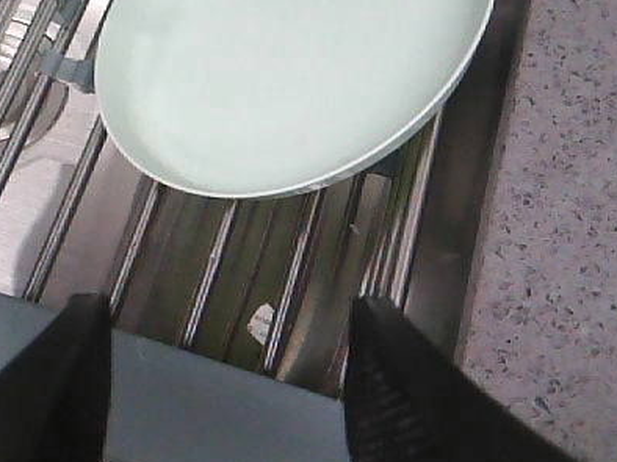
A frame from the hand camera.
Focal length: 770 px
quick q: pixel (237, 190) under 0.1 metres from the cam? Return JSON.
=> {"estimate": false}
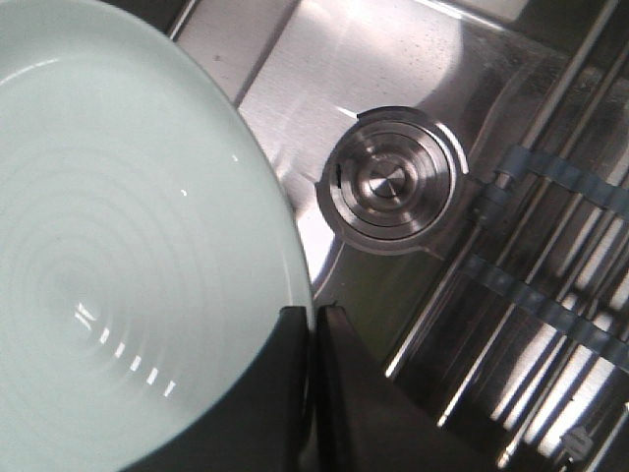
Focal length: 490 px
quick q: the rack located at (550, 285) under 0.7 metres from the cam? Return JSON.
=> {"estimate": true}
